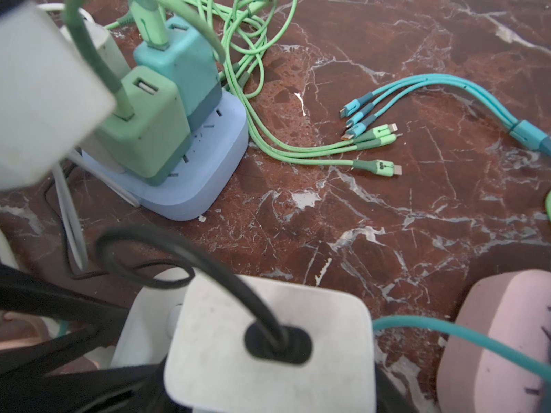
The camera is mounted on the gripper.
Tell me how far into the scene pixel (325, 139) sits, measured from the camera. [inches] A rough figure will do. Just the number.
8
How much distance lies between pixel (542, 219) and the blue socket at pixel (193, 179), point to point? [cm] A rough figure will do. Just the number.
25
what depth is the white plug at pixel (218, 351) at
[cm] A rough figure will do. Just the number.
6
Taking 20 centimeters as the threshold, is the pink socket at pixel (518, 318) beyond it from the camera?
No
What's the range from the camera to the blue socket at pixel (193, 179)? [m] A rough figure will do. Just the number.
0.15
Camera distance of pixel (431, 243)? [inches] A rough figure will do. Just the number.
7
